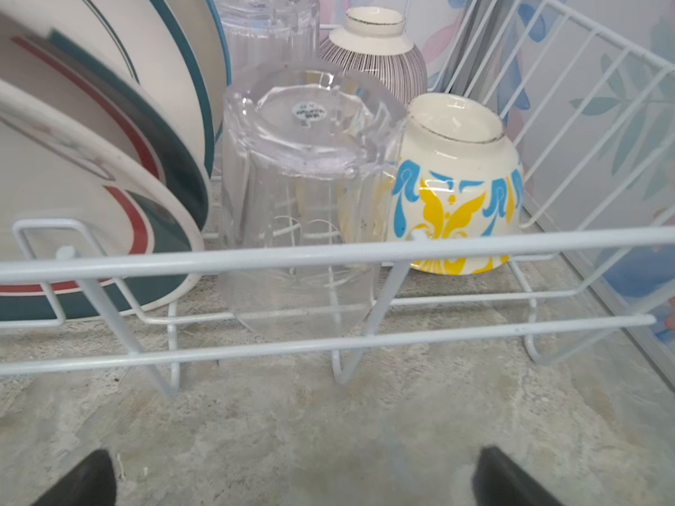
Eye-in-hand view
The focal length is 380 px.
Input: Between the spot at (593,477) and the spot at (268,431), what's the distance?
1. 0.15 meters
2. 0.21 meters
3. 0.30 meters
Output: 1
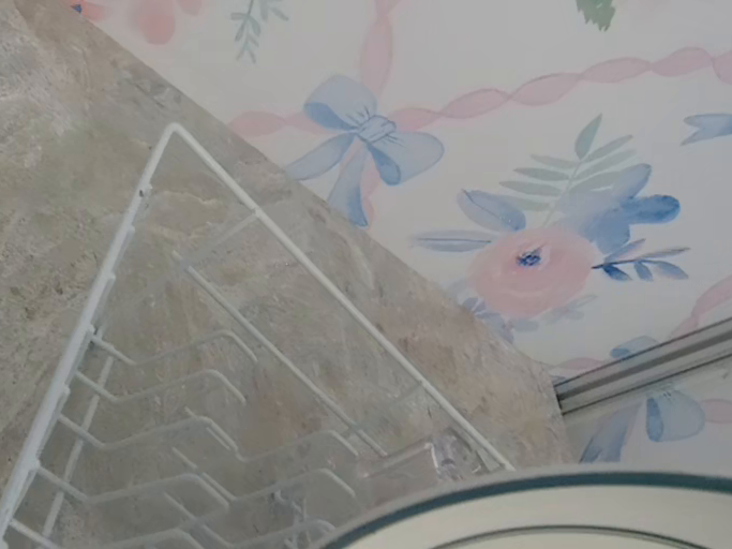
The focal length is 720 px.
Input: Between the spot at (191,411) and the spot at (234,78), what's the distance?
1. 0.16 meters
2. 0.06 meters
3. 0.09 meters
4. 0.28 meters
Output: 4
